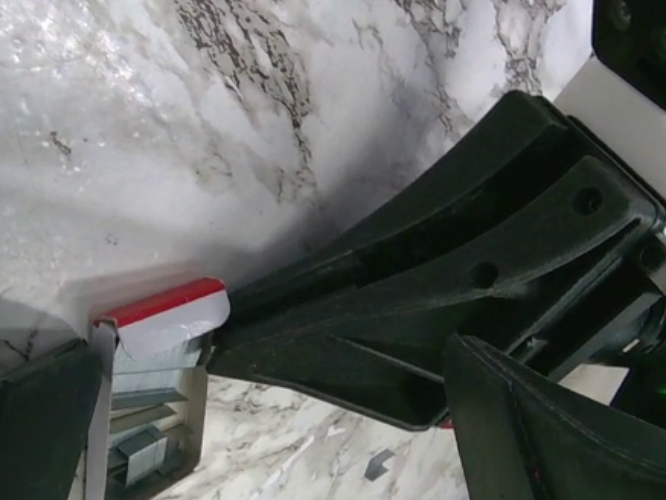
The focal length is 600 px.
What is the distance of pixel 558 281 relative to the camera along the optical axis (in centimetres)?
17.1

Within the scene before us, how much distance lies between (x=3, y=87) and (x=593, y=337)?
167 mm

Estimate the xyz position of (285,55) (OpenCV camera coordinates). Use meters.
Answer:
(-0.013, -0.054, 0.168)

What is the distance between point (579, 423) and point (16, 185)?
0.11 meters

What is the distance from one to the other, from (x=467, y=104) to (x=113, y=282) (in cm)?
18.3

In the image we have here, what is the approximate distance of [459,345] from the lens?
140 millimetres

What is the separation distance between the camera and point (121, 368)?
154 millimetres

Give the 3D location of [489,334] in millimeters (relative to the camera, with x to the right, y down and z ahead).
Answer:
(47, 25, 180)

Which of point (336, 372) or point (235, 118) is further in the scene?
point (336, 372)

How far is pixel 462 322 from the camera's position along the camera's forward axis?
184 mm

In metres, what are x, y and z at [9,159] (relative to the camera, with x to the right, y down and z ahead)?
(-0.065, -0.018, 0.116)

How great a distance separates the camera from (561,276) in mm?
171

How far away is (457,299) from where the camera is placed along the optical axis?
0.537ft

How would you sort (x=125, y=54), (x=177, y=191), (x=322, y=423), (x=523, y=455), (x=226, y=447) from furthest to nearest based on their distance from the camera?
(x=322, y=423) → (x=226, y=447) → (x=177, y=191) → (x=125, y=54) → (x=523, y=455)

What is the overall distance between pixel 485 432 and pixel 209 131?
0.325 feet

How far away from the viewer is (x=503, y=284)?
0.16 meters

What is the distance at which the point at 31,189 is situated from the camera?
0.402 ft

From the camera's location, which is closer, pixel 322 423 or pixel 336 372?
pixel 336 372

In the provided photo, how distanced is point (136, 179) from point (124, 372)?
0.05 meters

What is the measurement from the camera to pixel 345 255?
0.588 ft

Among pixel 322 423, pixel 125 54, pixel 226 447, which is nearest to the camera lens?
pixel 125 54

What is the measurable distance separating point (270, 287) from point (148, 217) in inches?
1.75

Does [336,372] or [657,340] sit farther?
[657,340]
